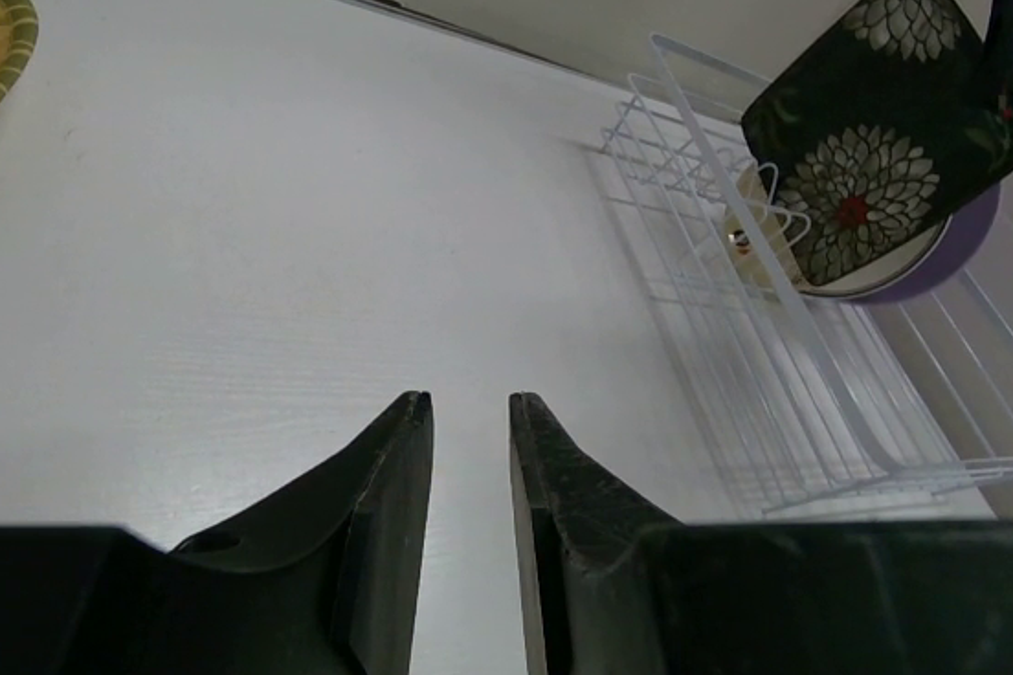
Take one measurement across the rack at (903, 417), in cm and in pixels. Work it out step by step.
Real span ≈ 53.3 cm
Edges: (651, 79), (937, 501)
Span in pixels = sqrt((937 - 651)^2 + (501 - 79)^2) = 510 px
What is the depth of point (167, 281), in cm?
36.9
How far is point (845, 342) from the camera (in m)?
0.710
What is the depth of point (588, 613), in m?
0.047
